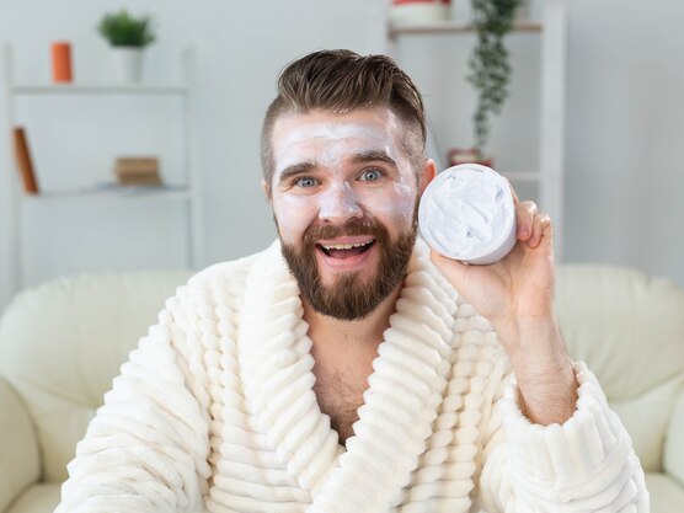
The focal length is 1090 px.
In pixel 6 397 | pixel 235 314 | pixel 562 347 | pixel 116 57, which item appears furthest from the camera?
pixel 116 57

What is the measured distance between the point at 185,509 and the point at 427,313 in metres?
0.49

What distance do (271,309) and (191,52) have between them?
6.28 ft

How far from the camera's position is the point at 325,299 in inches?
65.3

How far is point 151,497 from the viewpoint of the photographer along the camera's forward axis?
156 cm

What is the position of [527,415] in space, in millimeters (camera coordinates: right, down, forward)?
(255, 218, 1493)

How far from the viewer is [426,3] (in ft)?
10.9

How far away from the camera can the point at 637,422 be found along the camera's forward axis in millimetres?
2452

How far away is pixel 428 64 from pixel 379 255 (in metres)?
2.15

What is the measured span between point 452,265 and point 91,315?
4.04ft

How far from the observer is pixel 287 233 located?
1.65 metres

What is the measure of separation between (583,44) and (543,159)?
0.58m

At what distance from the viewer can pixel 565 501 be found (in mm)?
1455

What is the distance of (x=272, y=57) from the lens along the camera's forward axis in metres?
3.69

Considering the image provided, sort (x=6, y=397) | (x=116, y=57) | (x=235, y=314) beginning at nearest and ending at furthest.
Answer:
1. (x=235, y=314)
2. (x=6, y=397)
3. (x=116, y=57)

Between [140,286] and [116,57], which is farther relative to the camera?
[116,57]

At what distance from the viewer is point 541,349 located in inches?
57.9

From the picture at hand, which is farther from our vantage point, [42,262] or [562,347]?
[42,262]

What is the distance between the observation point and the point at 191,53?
137 inches

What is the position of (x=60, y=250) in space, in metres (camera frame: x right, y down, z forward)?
(-0.96, -0.02, 3.72)

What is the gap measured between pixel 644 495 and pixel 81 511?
778 mm

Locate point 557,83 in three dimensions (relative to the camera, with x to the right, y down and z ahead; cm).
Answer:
(65, -52, 326)

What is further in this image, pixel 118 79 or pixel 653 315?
pixel 118 79
